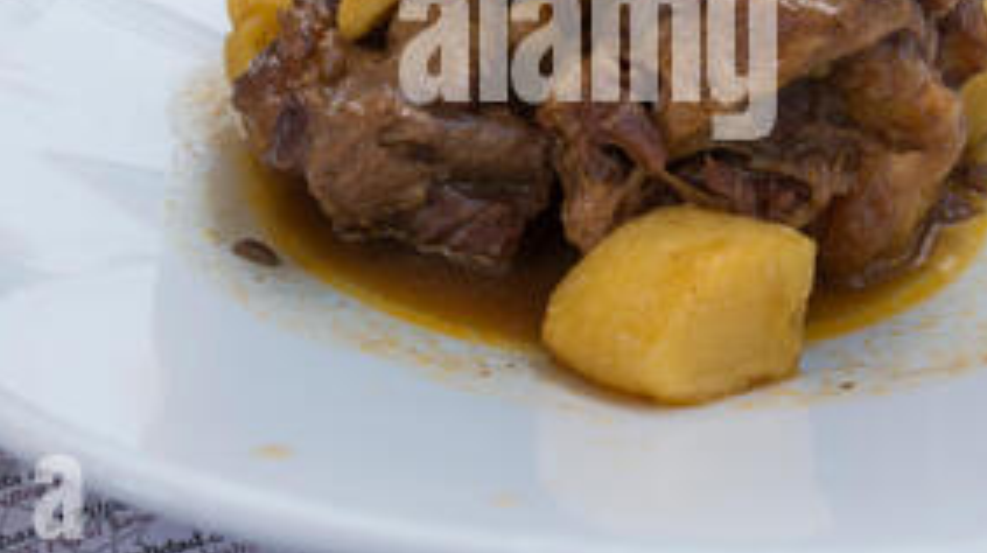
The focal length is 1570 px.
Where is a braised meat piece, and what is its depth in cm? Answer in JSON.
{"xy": [663, 148], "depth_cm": 27.3}
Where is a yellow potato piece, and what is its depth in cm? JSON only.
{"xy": [684, 306], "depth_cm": 25.2}
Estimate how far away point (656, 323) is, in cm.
25.1
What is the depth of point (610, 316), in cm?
25.6
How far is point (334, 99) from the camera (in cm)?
29.3
